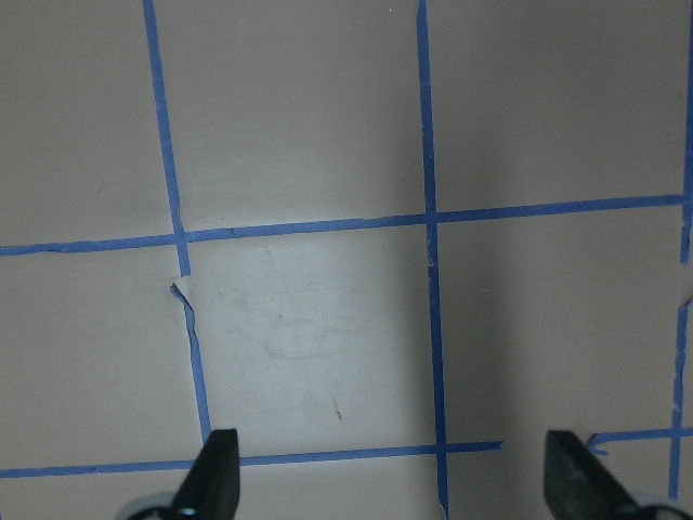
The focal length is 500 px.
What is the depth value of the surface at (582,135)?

46.1 centimeters.

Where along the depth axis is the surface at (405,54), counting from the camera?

Roughly 44.9 centimeters from the viewpoint.

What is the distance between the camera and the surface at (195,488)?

Roughly 11.4 centimeters.

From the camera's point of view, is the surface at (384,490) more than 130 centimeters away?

no

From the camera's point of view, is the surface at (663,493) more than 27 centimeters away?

yes

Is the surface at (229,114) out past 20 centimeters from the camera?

yes

